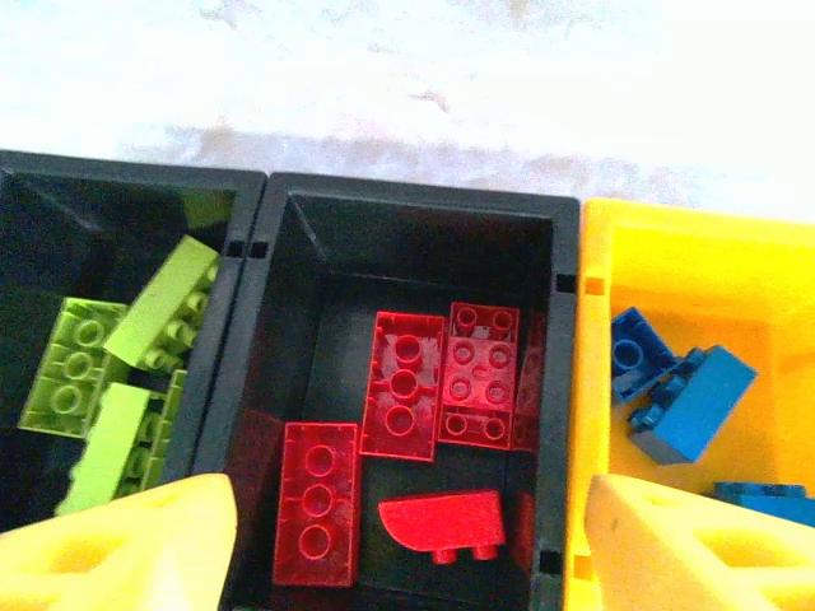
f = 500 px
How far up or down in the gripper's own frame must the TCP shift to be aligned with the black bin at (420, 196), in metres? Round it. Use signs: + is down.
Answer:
-0.03
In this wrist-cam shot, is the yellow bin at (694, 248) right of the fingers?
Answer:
Yes
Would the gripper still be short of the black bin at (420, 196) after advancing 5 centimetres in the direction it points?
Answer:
Yes
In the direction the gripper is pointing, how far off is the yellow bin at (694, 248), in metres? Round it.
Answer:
0.11
